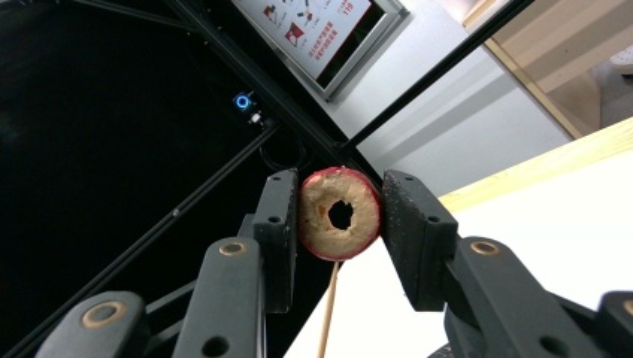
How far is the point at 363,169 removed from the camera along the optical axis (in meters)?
1.654

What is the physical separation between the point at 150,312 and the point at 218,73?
5.443 feet

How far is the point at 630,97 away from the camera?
1.349 m

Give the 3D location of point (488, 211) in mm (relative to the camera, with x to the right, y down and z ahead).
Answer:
(209, 39, 390)

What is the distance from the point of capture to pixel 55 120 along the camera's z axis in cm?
118.2

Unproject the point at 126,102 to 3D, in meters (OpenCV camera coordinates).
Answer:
(-0.775, -0.313, 1.318)

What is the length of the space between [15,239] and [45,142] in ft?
1.124

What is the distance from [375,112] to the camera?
1.649m

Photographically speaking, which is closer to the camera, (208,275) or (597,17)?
(208,275)

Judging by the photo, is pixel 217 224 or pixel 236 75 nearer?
pixel 217 224

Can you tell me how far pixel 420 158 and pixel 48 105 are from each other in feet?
5.295

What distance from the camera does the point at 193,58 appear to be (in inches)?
60.01

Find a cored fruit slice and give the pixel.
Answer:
(339, 214)

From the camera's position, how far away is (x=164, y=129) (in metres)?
1.367

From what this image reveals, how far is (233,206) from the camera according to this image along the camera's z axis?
142.0cm

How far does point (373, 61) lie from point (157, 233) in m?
1.181

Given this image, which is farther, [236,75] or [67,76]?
[236,75]

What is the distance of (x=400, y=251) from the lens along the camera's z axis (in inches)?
3.53
